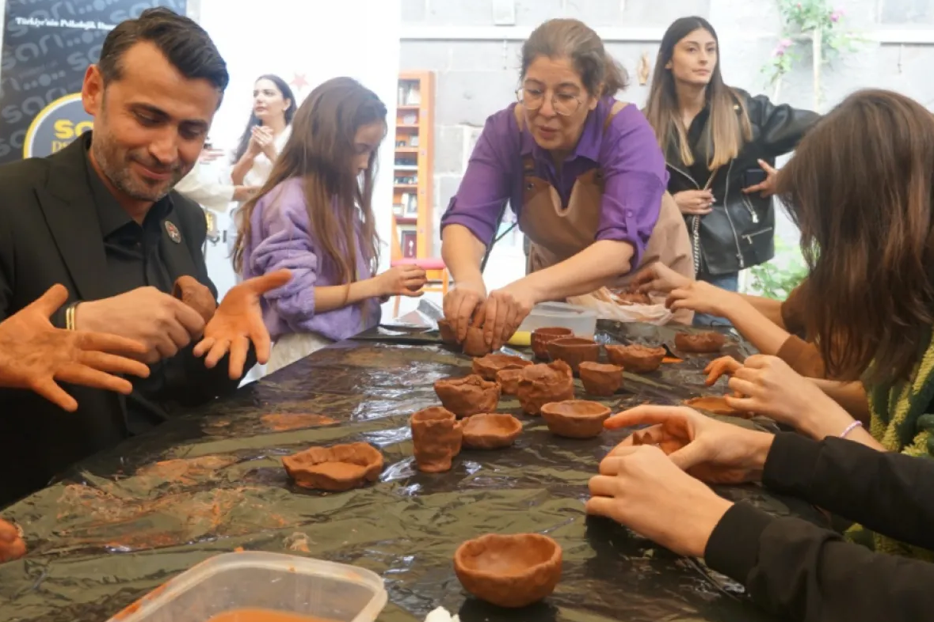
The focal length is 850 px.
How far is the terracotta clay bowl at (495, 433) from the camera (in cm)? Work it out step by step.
Endpoints: (461, 430), (522, 426)
Real span ≈ 13.8 cm
Span in pixels = √((522 − 461)² + (430 − 426)²) = 61 px
Depth = focal length × real span / span in pixels = 850 × 13.8 / 61 = 192.3 cm
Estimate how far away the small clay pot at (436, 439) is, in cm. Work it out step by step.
Endpoints: (435, 406), (435, 473)
Real span ≈ 13.7 cm
Span in pixels = 473 − 406 = 67 px
Depth = focal length × real span / span in pixels = 850 × 13.7 / 67 = 173.8 cm
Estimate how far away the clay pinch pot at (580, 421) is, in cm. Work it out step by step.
Endpoints: (540, 411), (611, 411)
Real span ≈ 16.5 cm
Span in pixels = 611 − 540 = 71 px
Depth = focal length × real span / span in pixels = 850 × 16.5 / 71 = 197.5 cm
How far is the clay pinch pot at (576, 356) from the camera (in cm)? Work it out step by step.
Endpoints: (548, 352), (599, 352)
Real span ≈ 16.2 cm
Span in pixels = 599 − 548 = 51 px
Depth = focal length × real span / span in pixels = 850 × 16.2 / 51 = 270.0 cm
